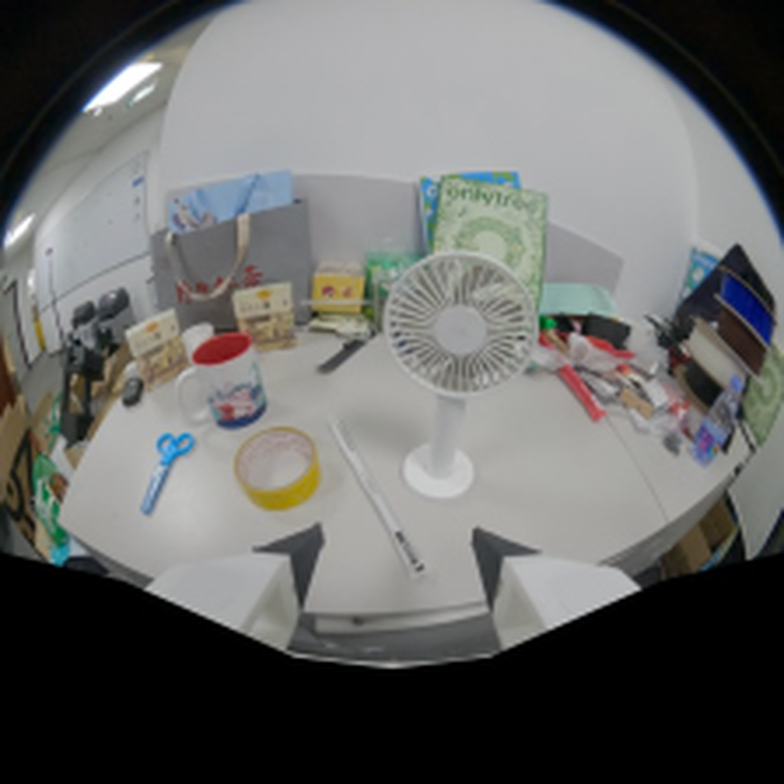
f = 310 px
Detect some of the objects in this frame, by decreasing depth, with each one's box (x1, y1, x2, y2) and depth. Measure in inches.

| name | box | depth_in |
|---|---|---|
| yellow box | [312, 270, 364, 315] | 21.1 |
| green book | [434, 175, 550, 308] | 18.1 |
| beige small box | [231, 284, 298, 350] | 17.9 |
| white mug | [182, 322, 214, 360] | 16.9 |
| gray paper bag | [150, 200, 315, 329] | 16.7 |
| beige small box | [126, 308, 189, 392] | 15.0 |
| yellow box | [126, 308, 178, 360] | 14.2 |
| white mug | [175, 332, 266, 430] | 12.0 |
| blue scissors | [140, 434, 196, 514] | 11.9 |
| yellow tape roll | [234, 427, 318, 511] | 11.9 |
| white stick | [329, 416, 427, 578] | 9.1 |
| white desk fan | [385, 252, 539, 497] | 7.8 |

